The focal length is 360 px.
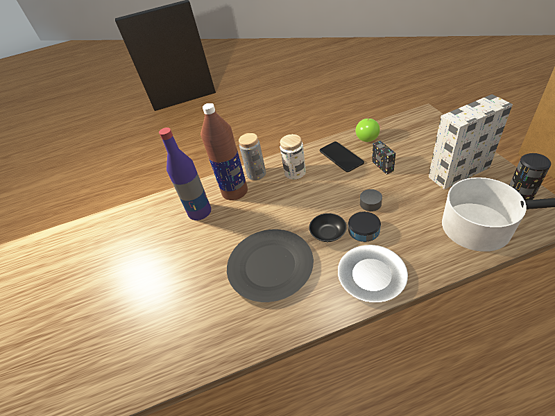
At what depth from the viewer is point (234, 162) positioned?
3.456 feet

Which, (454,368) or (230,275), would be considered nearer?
(230,275)

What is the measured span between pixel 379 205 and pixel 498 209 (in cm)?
30.6

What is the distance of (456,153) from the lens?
96.0cm

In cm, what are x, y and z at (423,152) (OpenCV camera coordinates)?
(47.7, -18.3, 117.4)

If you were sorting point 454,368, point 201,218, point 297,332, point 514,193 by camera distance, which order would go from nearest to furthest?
point 297,332 < point 514,193 < point 201,218 < point 454,368

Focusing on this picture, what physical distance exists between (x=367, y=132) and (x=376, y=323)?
29.60 inches

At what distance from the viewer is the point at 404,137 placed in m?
1.241

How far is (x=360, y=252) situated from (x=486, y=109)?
49.3cm

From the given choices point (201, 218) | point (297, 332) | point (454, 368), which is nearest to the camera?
point (297, 332)

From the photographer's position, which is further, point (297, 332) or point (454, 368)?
point (454, 368)

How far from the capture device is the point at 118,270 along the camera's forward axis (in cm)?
101.2

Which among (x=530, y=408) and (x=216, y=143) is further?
(x=530, y=408)

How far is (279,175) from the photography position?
3.922 feet

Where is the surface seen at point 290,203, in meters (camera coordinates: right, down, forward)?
(0.039, -0.014, 1.098)

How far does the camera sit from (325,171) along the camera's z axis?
3.862 ft

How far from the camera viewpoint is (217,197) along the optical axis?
3.815ft

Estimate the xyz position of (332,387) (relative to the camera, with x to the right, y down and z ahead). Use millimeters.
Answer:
(197, 643, 1284)

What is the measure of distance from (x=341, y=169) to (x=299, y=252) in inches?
14.27

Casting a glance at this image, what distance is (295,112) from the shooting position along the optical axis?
2589 mm

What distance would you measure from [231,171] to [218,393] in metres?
0.839

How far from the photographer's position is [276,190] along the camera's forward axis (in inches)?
45.19

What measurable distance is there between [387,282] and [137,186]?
1.827 m
